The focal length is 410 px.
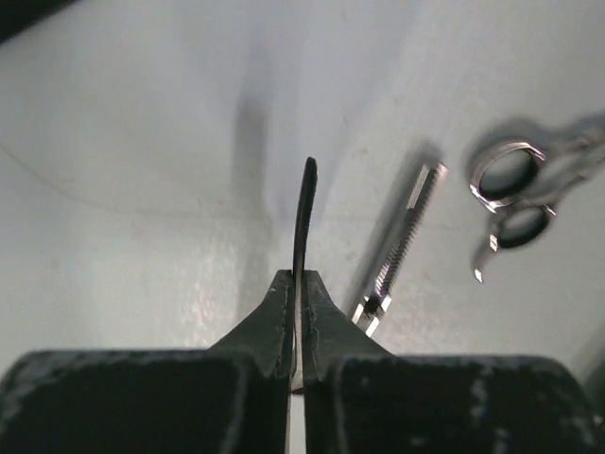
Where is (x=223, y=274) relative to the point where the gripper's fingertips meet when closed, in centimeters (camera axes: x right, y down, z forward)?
(-3.1, 0.0, 1.5)

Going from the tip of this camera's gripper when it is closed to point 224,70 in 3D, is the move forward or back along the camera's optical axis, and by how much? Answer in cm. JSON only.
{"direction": "back", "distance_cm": 3.3}

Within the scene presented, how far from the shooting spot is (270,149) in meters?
0.133

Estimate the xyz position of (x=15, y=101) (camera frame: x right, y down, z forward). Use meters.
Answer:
(-0.080, -0.035, 0.113)

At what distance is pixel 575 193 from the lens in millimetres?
165

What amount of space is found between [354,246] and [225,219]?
0.053m

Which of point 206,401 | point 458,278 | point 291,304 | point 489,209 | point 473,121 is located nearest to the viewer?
point 206,401

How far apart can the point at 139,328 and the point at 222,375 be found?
0.522ft

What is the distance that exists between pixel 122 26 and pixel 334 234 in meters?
0.097

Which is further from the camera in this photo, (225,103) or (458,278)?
(458,278)

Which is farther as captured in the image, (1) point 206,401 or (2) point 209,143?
(2) point 209,143

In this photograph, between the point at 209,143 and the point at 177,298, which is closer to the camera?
the point at 209,143

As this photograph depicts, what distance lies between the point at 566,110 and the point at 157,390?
0.159 m

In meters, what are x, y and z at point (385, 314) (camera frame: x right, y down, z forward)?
(0.040, 0.042, 0.195)

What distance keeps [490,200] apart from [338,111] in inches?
2.83

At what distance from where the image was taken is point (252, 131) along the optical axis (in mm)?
129

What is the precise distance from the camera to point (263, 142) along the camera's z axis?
0.431ft

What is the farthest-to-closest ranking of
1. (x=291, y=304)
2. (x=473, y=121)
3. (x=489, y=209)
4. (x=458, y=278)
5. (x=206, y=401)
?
(x=458, y=278), (x=489, y=209), (x=473, y=121), (x=291, y=304), (x=206, y=401)

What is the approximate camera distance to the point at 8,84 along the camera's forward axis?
110mm

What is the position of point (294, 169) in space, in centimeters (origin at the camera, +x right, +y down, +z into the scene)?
(-0.3, -2.0, 13.9)

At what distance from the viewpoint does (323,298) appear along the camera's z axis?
11.2 cm

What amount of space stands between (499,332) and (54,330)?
0.713 ft

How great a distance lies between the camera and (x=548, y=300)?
0.684ft

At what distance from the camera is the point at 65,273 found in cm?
15.2

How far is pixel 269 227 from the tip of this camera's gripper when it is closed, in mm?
22

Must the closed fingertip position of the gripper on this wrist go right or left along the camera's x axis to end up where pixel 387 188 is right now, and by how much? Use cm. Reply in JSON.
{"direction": "right", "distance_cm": 3.2}

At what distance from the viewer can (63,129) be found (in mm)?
119
